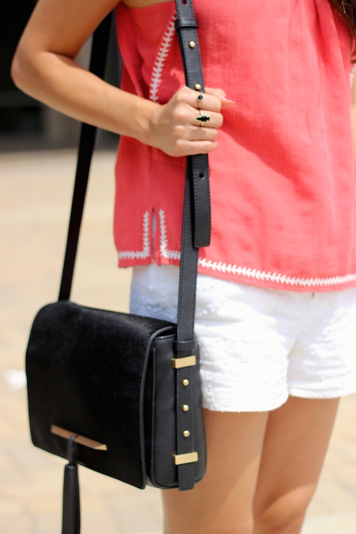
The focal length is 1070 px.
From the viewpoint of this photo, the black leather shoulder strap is 1.33 metres away.
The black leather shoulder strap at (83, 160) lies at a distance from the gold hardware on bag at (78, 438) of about 0.34 metres.
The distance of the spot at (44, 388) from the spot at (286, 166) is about 0.40 metres.
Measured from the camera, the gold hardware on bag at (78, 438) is 1.25 metres away.
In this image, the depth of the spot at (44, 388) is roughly 1.29 metres.
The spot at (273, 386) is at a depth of 1.21 metres.
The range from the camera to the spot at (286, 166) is 1.19 metres.
